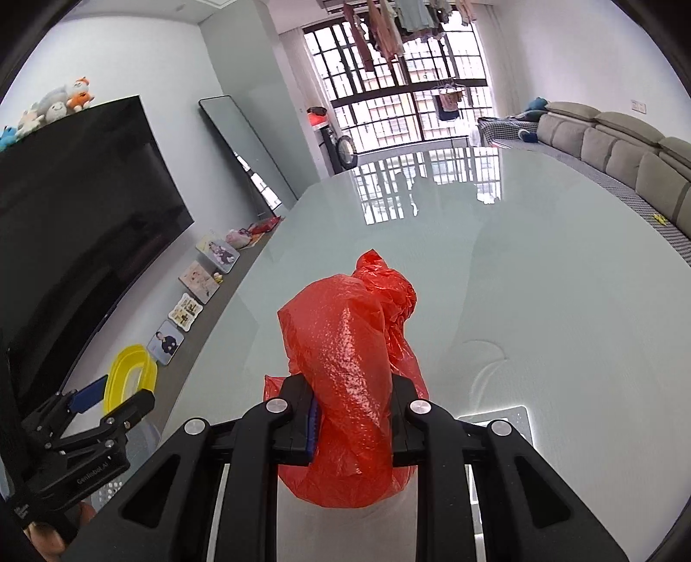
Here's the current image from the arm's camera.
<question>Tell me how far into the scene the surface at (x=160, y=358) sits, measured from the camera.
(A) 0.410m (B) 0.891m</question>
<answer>(B) 0.891m</answer>
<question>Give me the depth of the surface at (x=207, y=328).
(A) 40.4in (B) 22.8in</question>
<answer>(A) 40.4in</answer>
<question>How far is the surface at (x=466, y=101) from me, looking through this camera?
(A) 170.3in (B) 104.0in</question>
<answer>(B) 104.0in</answer>
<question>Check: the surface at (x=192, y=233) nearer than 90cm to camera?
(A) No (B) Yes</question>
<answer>(A) No</answer>
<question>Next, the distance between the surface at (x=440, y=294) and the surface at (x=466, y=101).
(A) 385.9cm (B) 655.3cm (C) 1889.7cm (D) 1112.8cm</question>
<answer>(A) 385.9cm</answer>
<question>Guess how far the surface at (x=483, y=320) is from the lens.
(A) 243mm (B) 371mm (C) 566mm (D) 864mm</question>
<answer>(A) 243mm</answer>
